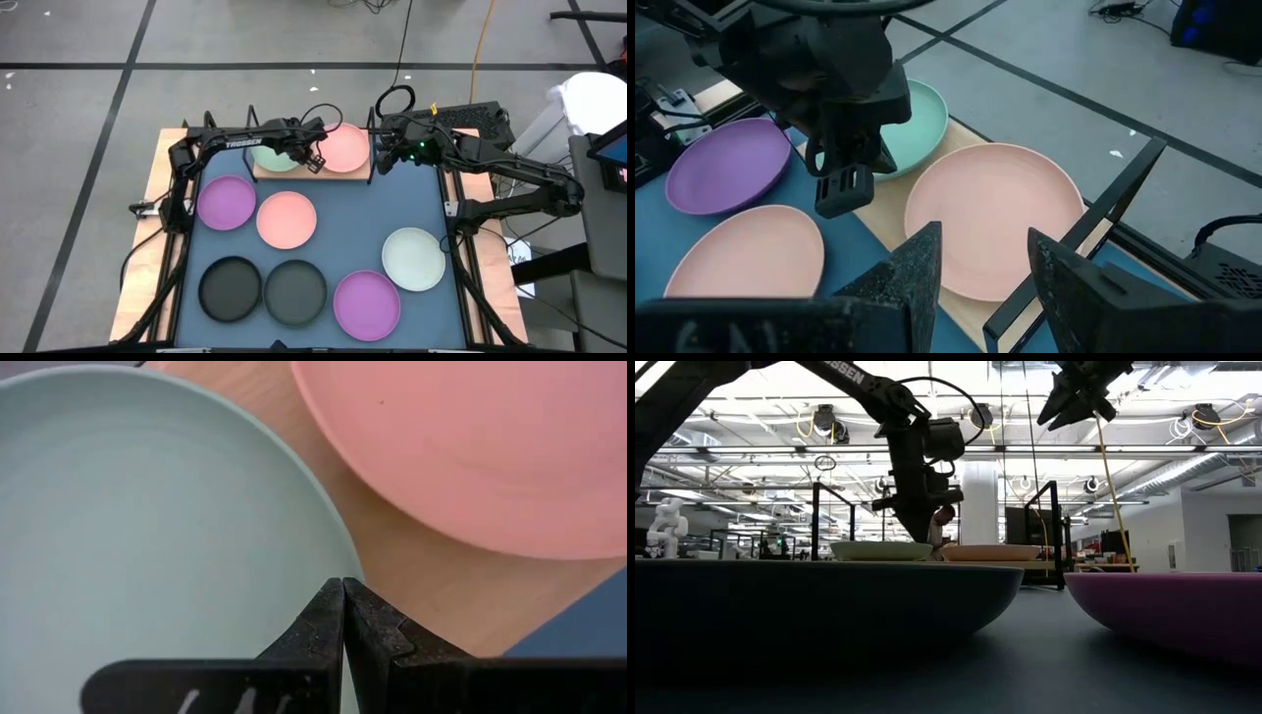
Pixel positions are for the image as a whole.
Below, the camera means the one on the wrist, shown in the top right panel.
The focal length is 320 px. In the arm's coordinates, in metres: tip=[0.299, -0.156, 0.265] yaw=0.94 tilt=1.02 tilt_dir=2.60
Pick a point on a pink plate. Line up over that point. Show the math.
Pink plate: at (992, 216)
Where the gripper would land: (989, 310)
Error right in the picture ≈ 0.009 m
Error up in the picture ≈ 0.142 m
Picture right, in the arm's axes = (cos(yaw), sin(yaw)) = (cos(0.94), sin(0.94)) = (0.590, 0.808)
Picture up, in the arm's axes = (-sin(yaw), cos(yaw)) = (-0.808, 0.590)
Move = error right × picture right + error up × picture up = 0.009 × (0.590, 0.808) + 0.142 × (-0.808, 0.590) = (-0.109, 0.091) m
Target = tip + move = (0.299, -0.156) + (-0.109, 0.091) = (0.190, -0.065) m
Length of the move = √((-0.109)² + 0.091²) = 0.142 m
Lined up to begin with (within 0.02 m)? 0.142 ≥ 0.02, so no
